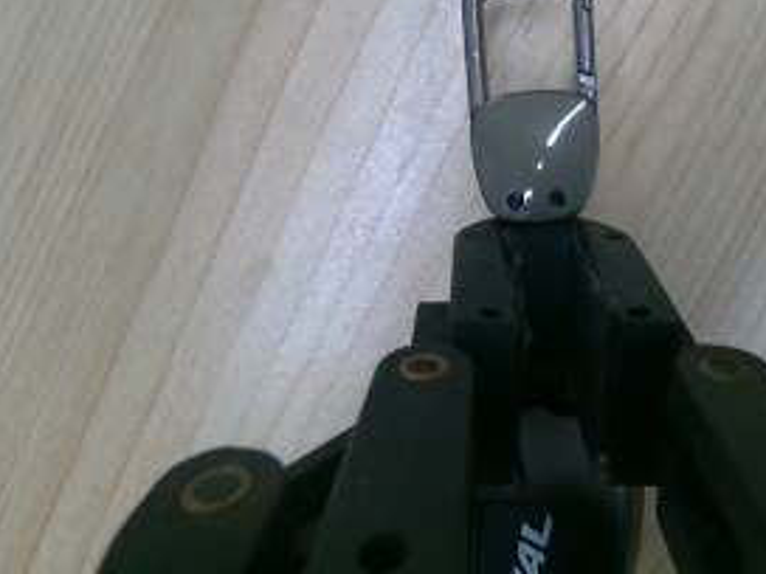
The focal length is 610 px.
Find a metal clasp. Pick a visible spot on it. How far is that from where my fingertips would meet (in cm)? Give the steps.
Where the fingertips would meet: pixel (528, 277), depth ≈ 11.4 cm
Metal clasp: pixel (536, 130), depth ≈ 8.9 cm
Forward = object depth − fingertip depth = 8.9 − 11.4 = -2.5 cm
Right of the fingertips ≈ -0.1 cm
Down from the fingertips ≈ -2.3 cm
Distance = √(forward² + right² + down²) = √((-2.5)² + (-0.1)² + (-2.3)²) = 3.4 cm
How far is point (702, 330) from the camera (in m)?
0.120
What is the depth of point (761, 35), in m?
0.110
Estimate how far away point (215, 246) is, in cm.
12.4
